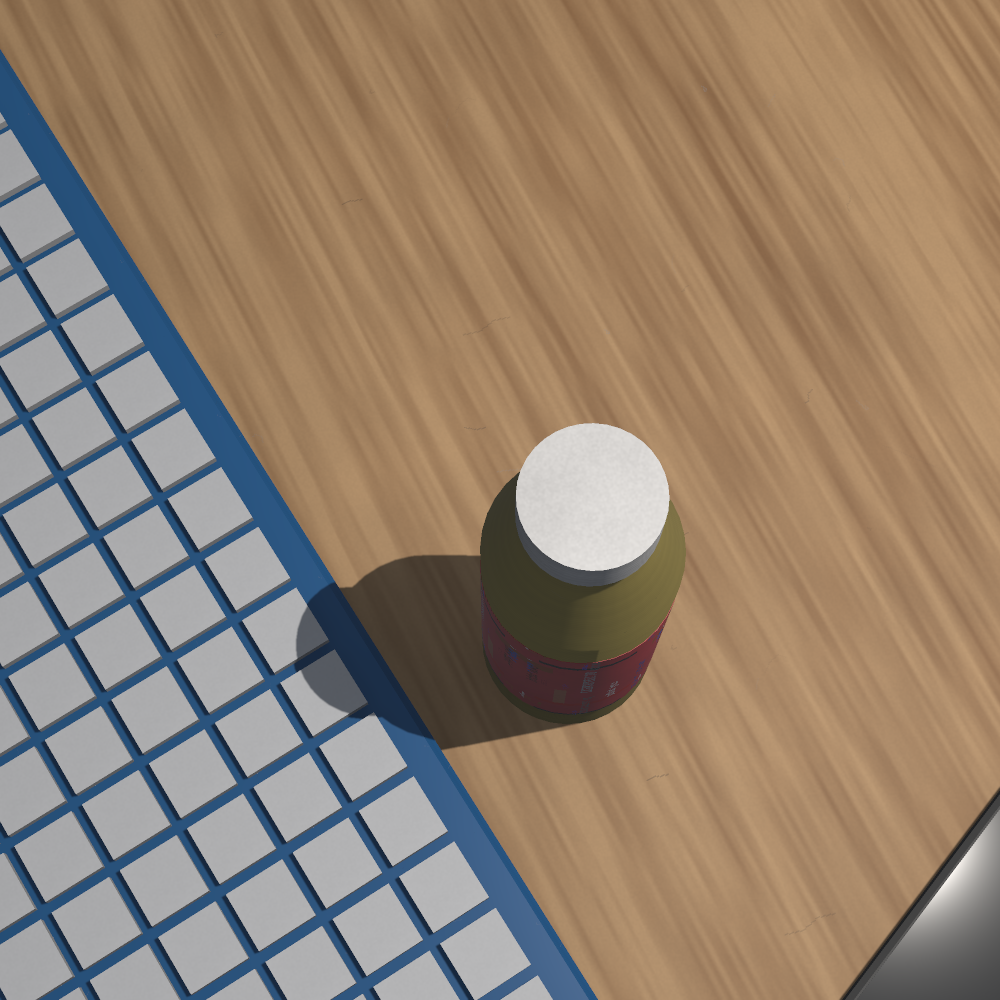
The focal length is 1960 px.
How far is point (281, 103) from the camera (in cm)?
55.7
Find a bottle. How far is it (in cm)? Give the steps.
Location: (579, 573)
Edge pixels: (480, 573), (682, 573)
Apparent size = 682 - 480 = 202 px
Actual size: about 4.3 cm
Distance from the camera = focal length * actual size / apparent size = 1960 * 4.3 / 202 = 41.7 cm
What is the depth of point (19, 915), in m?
0.478
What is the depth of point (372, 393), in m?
0.533
